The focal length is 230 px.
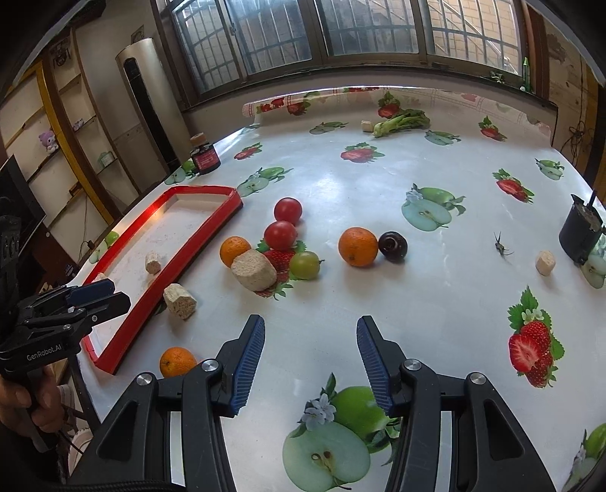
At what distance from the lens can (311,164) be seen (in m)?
0.37

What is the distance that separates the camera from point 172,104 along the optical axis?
1403mm

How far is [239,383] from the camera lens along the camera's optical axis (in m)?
0.07

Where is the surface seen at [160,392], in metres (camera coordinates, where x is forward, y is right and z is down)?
(0.062, -0.054, 0.048)

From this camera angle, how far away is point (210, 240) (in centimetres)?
28.7

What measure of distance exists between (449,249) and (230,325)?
22.2 centimetres

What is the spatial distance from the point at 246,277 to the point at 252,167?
0.30 metres

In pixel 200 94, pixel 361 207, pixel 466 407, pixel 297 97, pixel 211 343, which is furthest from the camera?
pixel 200 94

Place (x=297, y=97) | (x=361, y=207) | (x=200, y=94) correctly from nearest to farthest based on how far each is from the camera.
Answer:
(x=361, y=207) < (x=297, y=97) < (x=200, y=94)

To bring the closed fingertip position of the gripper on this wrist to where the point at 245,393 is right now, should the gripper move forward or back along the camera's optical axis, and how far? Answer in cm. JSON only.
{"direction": "back", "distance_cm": 5.2}

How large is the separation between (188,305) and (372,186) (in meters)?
0.26

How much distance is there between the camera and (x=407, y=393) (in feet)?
0.22

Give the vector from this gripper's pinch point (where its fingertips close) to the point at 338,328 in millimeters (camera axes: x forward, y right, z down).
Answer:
(49, 22, 17)

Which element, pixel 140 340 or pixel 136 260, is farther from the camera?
pixel 136 260

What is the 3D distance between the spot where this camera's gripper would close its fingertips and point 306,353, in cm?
5.3

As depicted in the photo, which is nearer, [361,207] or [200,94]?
[361,207]

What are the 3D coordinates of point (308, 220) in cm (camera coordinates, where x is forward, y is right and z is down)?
(27.1, -0.1, -4.8)

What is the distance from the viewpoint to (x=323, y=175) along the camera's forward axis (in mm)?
335

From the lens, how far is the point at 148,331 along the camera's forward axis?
211 mm

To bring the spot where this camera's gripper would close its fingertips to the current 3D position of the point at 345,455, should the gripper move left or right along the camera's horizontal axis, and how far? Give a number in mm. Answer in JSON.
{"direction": "right", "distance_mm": 23}

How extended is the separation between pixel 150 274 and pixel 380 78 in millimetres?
1347

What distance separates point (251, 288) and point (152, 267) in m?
0.16

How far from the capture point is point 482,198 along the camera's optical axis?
0.24m

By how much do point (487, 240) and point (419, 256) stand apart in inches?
3.47

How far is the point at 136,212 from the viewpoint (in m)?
0.40

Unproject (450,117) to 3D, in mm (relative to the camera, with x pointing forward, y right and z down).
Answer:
(409, 343, -348)

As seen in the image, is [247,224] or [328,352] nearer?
[328,352]
